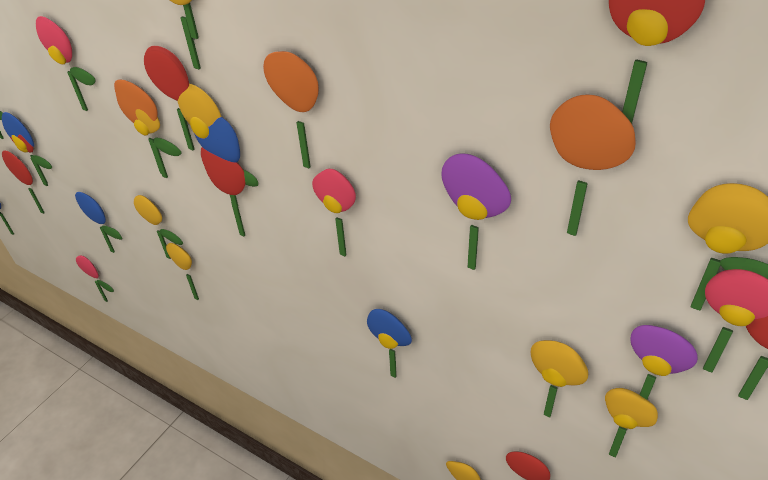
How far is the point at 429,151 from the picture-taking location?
3.863ft

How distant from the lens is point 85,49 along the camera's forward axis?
1562 millimetres

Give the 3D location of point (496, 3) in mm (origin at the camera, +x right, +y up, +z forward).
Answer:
(155, 325, 934)

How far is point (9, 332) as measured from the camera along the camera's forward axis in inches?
134.77

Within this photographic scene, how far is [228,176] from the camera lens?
60.35 inches

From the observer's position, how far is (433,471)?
197.0 cm

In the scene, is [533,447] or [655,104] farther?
[533,447]

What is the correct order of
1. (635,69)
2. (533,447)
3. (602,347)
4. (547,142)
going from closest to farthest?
(635,69) < (547,142) < (602,347) < (533,447)

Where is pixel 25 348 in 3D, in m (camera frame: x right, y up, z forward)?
(-1.766, -0.534, 3.346)

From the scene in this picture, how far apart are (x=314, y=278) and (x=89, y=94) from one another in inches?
28.37

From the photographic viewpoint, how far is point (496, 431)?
164.1cm

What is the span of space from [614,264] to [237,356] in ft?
4.735

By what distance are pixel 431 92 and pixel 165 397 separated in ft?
7.951

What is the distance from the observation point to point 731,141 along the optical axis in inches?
34.53

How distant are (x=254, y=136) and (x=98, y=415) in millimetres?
2169

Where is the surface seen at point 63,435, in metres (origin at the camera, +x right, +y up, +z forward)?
(-1.411, -0.861, 2.990)

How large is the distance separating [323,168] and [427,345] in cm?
49.0

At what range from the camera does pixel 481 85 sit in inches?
40.64

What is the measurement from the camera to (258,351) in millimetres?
2106

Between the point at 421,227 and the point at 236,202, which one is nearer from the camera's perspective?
the point at 421,227

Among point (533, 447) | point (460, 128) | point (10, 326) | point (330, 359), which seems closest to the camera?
point (460, 128)

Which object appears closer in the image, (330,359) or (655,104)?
(655,104)

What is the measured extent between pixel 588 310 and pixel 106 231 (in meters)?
1.549
